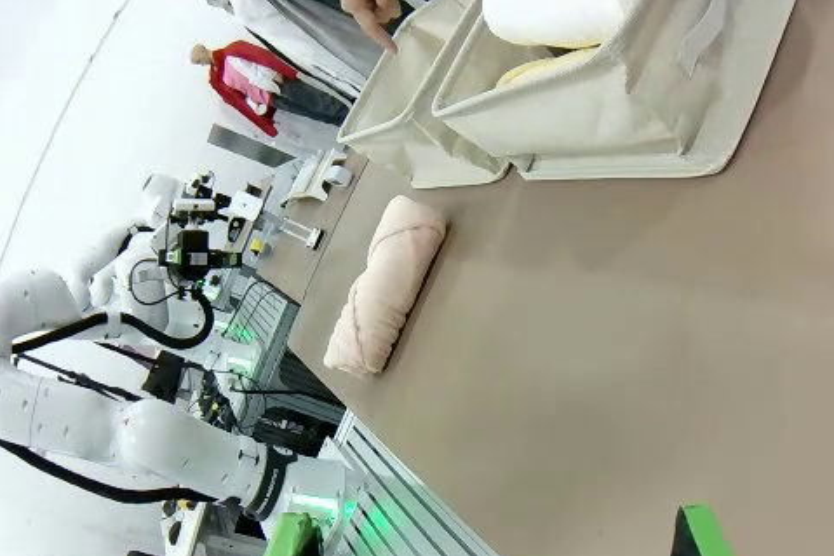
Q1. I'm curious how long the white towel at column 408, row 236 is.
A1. I'd put the white towel at column 408, row 236 at 8.2 inches.

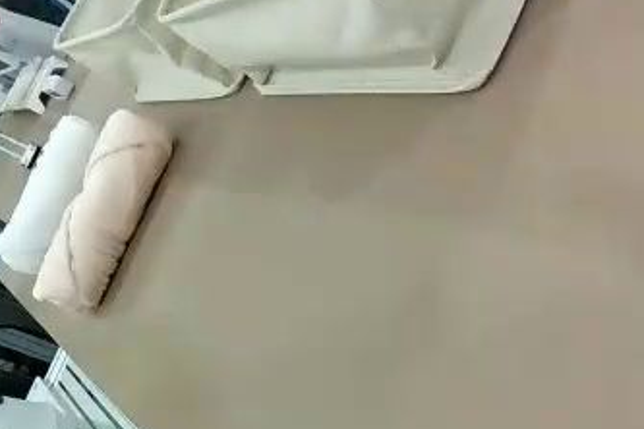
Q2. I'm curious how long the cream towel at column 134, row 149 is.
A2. I'd put the cream towel at column 134, row 149 at 8.3 inches.

